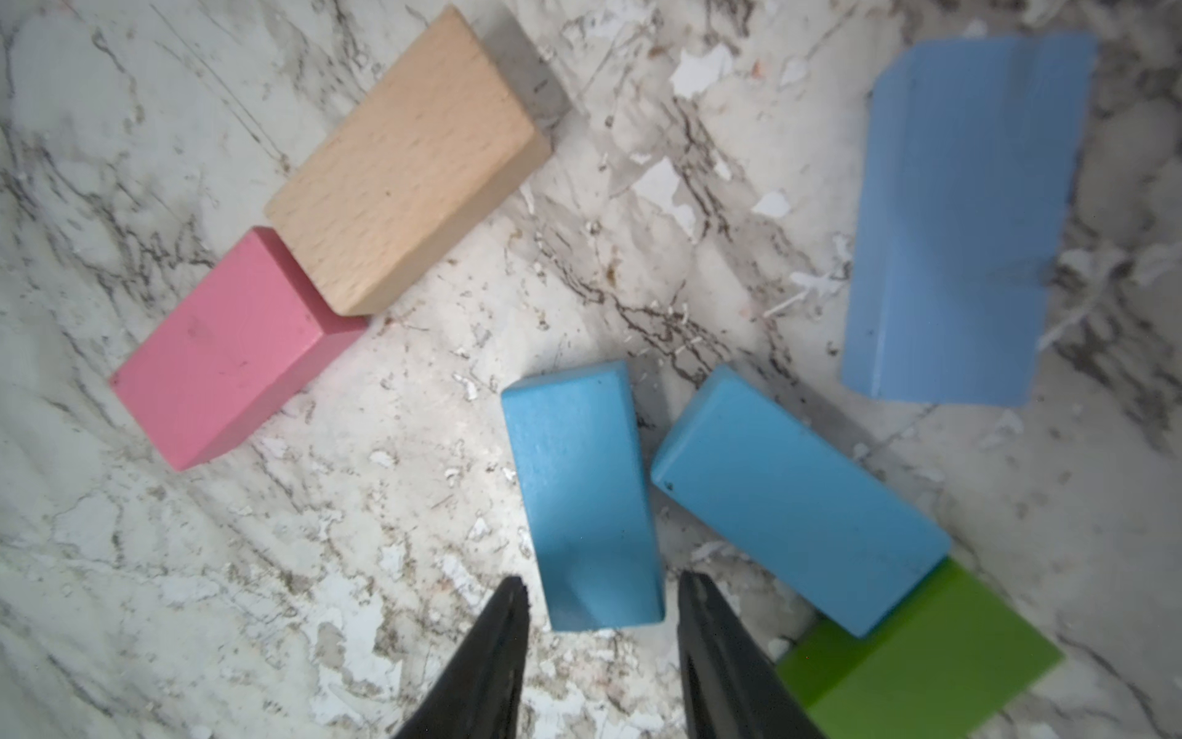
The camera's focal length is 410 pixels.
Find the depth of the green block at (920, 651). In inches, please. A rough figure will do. 4
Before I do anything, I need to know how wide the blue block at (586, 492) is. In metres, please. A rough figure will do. 0.03
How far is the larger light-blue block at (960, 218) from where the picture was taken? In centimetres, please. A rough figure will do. 8
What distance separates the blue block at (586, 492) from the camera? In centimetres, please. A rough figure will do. 9
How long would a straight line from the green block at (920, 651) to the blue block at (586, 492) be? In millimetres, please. 78
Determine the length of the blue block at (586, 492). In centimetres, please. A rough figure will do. 6
